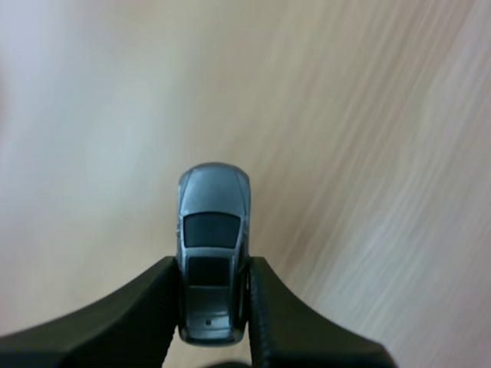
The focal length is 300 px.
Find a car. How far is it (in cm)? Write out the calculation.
Location: (213, 192)
Endpoints: (209, 345), (215, 163)
Size in the image = √((215 − 209)² + (345 − 163)²) = 182 px
Actual size ≈ 6.5 cm
Depth = focal length × actual size ÷ size in the image = 300 × 6.5 ÷ 182 = 10.7 cm
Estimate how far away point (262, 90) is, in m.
0.167
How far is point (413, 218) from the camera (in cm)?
16.0
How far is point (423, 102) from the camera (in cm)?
15.8
